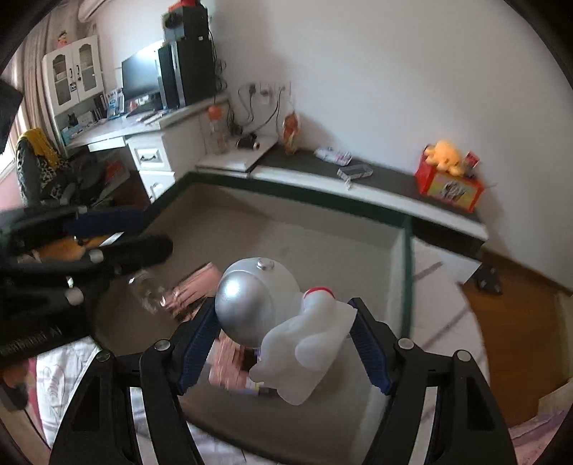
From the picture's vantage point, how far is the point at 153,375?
2.12 inches

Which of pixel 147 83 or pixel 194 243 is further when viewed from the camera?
pixel 147 83

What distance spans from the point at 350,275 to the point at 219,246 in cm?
14.5

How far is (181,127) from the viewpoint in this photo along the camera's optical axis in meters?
0.82

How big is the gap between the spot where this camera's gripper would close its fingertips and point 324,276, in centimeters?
9.6

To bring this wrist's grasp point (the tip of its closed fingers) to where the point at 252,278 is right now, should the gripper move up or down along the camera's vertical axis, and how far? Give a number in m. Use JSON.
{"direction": "up", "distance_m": 0.022}

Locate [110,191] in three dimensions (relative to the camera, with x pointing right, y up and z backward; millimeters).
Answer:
(-1716, 535, -1669)

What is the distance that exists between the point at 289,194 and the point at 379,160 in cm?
102.8

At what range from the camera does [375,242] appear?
236 mm

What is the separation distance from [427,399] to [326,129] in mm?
1176

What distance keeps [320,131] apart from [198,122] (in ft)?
2.06

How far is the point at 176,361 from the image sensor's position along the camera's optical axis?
6.5 centimetres

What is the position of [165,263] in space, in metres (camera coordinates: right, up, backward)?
(-0.132, -0.021, -0.227)

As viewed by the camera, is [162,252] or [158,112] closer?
[162,252]

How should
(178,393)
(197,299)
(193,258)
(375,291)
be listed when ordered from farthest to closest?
1. (193,258)
2. (375,291)
3. (197,299)
4. (178,393)

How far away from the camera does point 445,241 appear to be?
0.81m

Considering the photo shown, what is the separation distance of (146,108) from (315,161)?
1.16m

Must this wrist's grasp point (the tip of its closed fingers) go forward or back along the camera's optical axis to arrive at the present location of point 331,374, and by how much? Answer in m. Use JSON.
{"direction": "forward", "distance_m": 0.021}

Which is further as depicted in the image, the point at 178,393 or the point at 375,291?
the point at 375,291

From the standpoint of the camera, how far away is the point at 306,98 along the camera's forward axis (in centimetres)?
93.9

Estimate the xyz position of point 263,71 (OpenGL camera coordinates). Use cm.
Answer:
(-9.6, 90.8, -88.6)

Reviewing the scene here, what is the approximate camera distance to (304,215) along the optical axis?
25.0 centimetres

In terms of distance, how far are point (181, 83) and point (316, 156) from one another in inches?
30.67

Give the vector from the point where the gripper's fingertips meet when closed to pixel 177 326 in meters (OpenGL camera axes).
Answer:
(-0.098, -0.038, -0.049)

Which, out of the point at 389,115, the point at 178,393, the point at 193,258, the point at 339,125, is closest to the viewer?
the point at 178,393

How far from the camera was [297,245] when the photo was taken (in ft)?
0.80

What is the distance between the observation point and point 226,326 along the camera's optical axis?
0.10 metres
